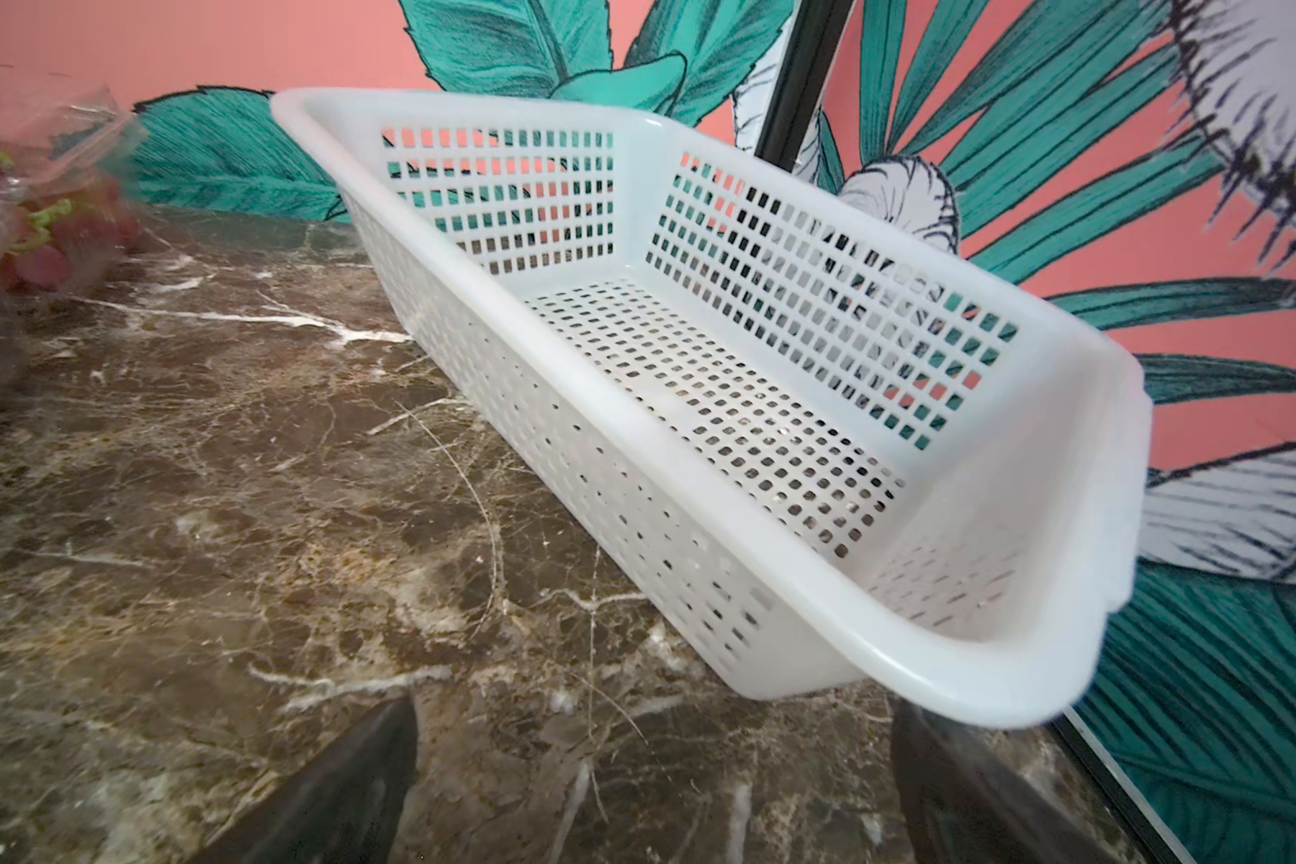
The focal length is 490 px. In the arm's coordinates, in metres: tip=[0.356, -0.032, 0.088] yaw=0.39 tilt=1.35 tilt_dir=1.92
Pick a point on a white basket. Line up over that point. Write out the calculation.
White basket: at (840, 439)
Going straight down, the gripper lands at: (597, 841)
Gap right in the picture ≈ 0.134 m
Gap up in the picture ≈ 0.198 m
Picture right, in the arm's axes = (cos(yaw), sin(yaw)) = (cos(0.39), sin(0.39)) = (0.925, 0.380)
Picture up, in the arm's axes = (-sin(yaw), cos(yaw)) = (-0.380, 0.925)
Move = gap right * picture right + gap up * picture up = 0.134 * (0.925, 0.380) + 0.198 * (-0.380, 0.925) = (0.049, 0.234) m
Goal = tip + move = (0.356, -0.032) + (0.049, 0.234) = (0.405, 0.202) m
Length of the move = sqrt(0.049^2 + 0.234^2) = 0.239 m
Lined up before the move (within 0.02 m)? 0.239 >= 0.02, so no
